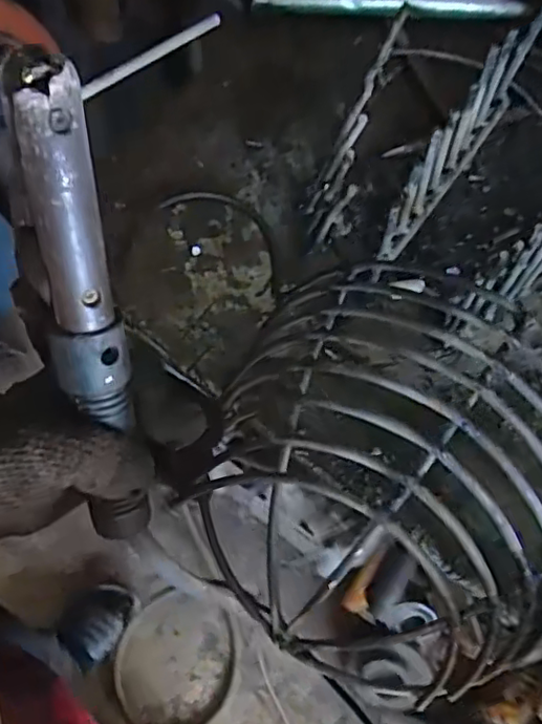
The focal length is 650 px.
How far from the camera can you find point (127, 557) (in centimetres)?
118.9

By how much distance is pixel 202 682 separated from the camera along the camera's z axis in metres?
1.122

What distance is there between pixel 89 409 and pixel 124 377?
0.074ft

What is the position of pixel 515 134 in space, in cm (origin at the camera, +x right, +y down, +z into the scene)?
(18.6, -17.3, 50.4)

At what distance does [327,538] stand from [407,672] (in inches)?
10.27

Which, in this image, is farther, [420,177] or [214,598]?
[214,598]

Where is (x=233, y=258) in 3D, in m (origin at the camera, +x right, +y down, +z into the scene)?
(-0.025, -0.069, 0.435)

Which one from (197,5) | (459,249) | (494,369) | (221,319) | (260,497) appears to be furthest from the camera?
(197,5)

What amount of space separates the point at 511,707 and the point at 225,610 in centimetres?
50.2

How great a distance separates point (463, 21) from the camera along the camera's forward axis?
1.668 feet

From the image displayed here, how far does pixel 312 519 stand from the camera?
1.117 metres

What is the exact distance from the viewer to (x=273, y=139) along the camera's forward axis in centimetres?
47.6

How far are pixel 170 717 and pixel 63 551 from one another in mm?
354

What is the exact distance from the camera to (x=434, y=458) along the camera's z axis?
0.292 meters

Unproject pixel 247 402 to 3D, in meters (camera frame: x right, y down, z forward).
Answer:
(-0.014, 0.025, 0.392)

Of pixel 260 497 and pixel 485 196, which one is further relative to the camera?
pixel 260 497

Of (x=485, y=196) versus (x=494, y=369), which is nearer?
(x=494, y=369)

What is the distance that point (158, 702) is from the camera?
1118 millimetres

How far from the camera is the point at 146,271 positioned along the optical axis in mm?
427

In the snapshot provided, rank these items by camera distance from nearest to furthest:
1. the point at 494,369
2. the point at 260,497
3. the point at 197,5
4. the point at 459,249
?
the point at 494,369
the point at 459,249
the point at 260,497
the point at 197,5

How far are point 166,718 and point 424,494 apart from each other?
40.70 inches

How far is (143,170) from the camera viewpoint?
0.451 meters

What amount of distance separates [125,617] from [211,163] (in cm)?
91.4
